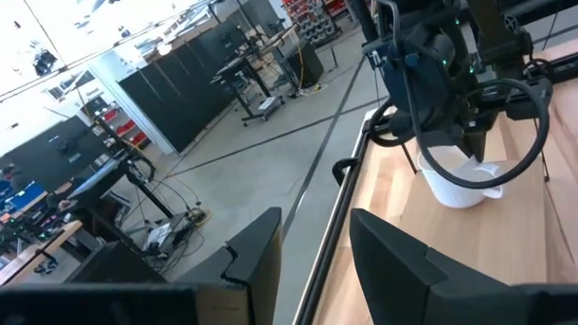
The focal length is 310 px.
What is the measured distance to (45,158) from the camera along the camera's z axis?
2630mm

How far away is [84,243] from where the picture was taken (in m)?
2.584

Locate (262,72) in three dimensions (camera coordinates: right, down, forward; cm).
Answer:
(-44.3, -152.8, 523.0)

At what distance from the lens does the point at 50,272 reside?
288.5cm

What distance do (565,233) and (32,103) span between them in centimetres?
564.1

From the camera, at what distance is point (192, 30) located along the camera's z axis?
524.3cm

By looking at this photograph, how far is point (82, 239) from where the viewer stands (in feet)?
8.453

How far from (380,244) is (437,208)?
0.443 metres

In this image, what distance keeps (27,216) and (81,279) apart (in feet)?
3.510

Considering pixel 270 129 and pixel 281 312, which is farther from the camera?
pixel 270 129

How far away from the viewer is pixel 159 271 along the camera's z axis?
2.840m

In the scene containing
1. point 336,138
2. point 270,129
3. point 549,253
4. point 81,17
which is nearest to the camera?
point 549,253

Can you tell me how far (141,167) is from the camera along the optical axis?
11.577 feet

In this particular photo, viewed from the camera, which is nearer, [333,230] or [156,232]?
[333,230]

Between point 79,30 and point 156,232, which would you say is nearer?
point 156,232

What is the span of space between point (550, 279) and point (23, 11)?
5929 mm

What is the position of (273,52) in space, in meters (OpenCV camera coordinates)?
(-0.241, -1.686, 4.724)

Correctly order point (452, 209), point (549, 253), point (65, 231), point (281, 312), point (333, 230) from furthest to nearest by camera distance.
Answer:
point (65, 231) > point (281, 312) > point (333, 230) > point (452, 209) > point (549, 253)

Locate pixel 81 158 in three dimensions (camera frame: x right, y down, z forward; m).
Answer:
(-1.923, -0.035, 2.812)

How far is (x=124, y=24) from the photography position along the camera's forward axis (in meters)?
4.945

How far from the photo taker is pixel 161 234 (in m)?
3.033

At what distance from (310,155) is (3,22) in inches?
178.82

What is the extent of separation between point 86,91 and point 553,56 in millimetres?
5530
